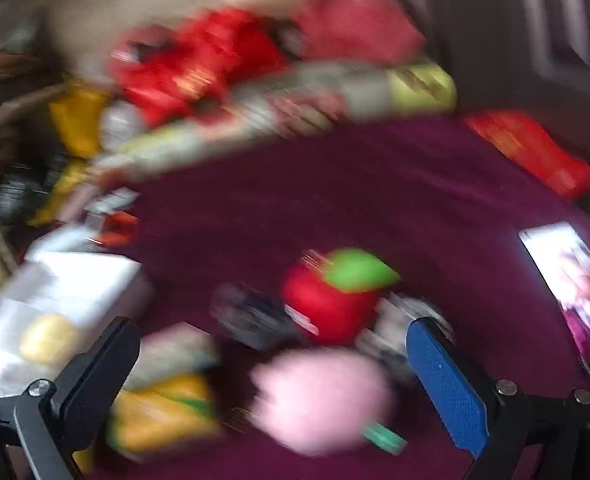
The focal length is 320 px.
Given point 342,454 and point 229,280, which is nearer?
point 342,454

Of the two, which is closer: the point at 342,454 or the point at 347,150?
the point at 342,454

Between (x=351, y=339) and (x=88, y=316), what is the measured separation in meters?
0.232

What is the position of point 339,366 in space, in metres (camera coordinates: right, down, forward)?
(0.026, 0.071, 0.169)

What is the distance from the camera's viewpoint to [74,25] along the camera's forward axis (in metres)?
0.789

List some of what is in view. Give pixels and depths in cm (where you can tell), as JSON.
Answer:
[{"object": "apple plush", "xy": [331, 300], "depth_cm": 21.6}, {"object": "pink plush", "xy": [320, 400], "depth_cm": 15.8}, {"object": "phone", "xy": [578, 291]}, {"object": "red packet", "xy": [530, 150], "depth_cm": 54.9}]

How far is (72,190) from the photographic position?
2.827 feet

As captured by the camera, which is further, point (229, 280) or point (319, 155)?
point (319, 155)

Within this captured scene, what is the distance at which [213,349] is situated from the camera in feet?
0.690

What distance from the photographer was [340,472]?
0.151 meters

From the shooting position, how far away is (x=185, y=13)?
83.6cm

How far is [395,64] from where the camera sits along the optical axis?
612 millimetres

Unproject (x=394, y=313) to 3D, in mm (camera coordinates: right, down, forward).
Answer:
(62, 46, 188)

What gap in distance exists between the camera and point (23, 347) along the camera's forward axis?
24.2 cm

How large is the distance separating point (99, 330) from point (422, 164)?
456 mm

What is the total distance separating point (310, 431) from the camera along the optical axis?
15.1 cm

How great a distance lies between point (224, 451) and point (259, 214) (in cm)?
30.1

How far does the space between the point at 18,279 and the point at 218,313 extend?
35.0 centimetres
